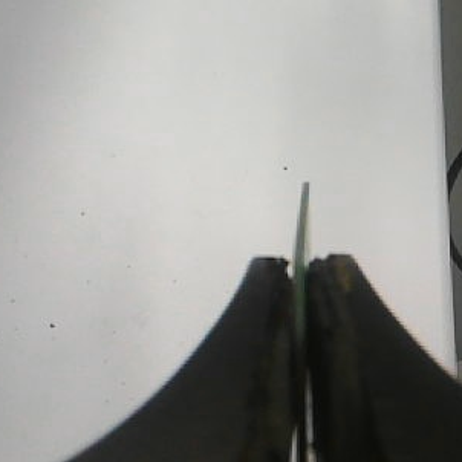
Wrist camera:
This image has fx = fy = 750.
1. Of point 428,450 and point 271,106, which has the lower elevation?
point 271,106
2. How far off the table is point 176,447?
21.8cm
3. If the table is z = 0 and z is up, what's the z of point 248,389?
20.8cm
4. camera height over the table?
28.8cm
